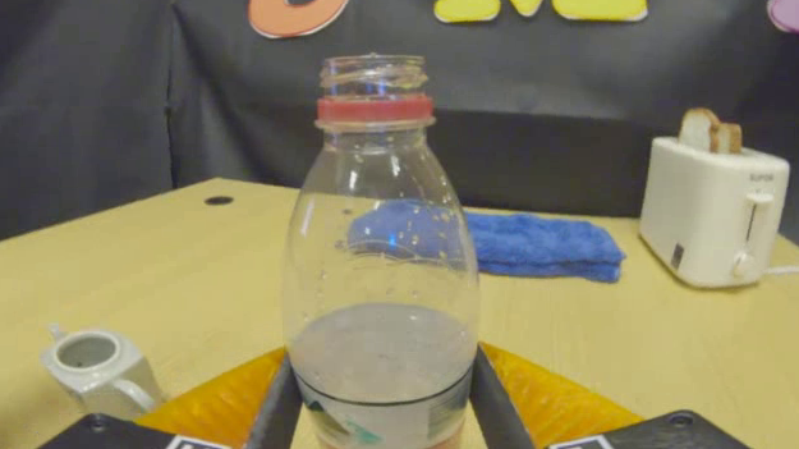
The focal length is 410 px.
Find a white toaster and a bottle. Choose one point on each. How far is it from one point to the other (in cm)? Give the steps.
White toaster: at (712, 204), depth ≈ 33.3 cm
Bottle: at (377, 251), depth ≈ 9.9 cm
Difference in the image plane ≈ 34.3 cm
Depth difference = 33.3 − 9.9 = 23.4 cm
Distance = √(difference in the image plane² + depth difference²) = √(34.3² + 23.4²) = 41.5 cm
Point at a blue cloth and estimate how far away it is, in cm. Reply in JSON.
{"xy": [531, 244], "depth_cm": 49.1}
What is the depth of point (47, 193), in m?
0.73
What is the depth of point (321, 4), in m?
0.81
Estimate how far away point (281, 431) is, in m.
0.09
